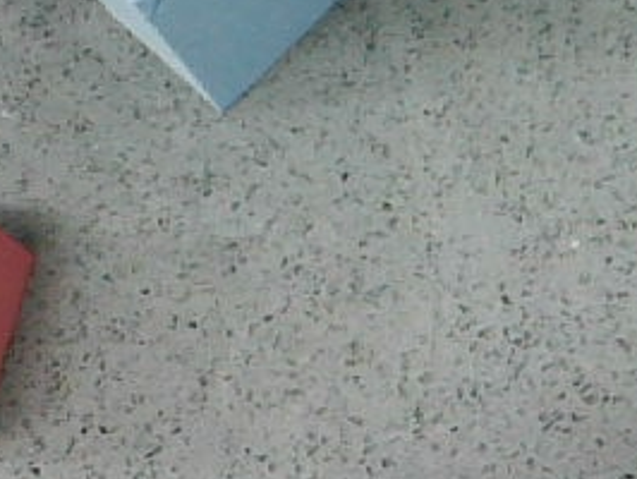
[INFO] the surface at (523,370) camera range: 29.6 centimetres
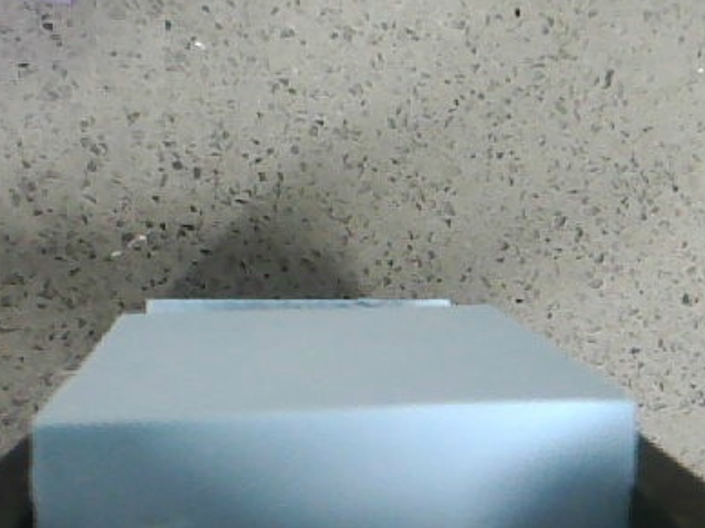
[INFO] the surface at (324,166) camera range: 23.6 centimetres
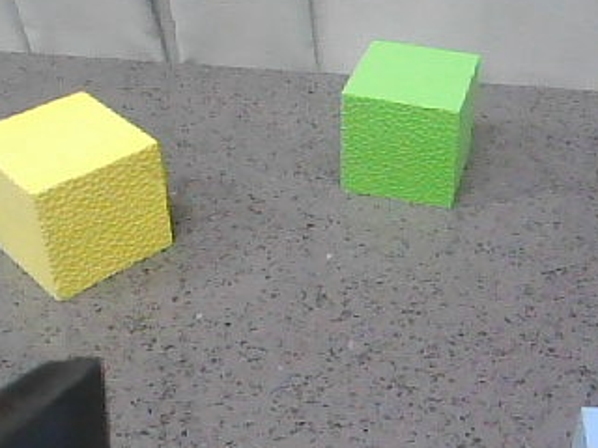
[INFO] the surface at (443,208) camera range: 47.6 centimetres
